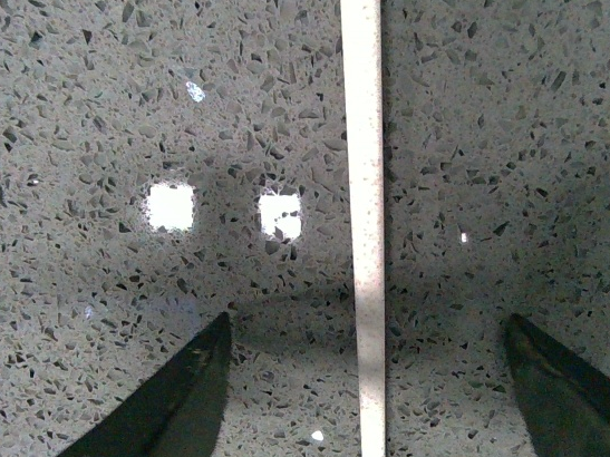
**Give the 3D distance separating the spot at (452,8) and the spot at (274,303).**
0.073 m

**Give the 3D distance separating the spot at (64,236) and the spot at (521,97).**
0.104 m

**Give the 3D distance separating the spot at (600,15) and the spot at (89,250).**
0.118 m

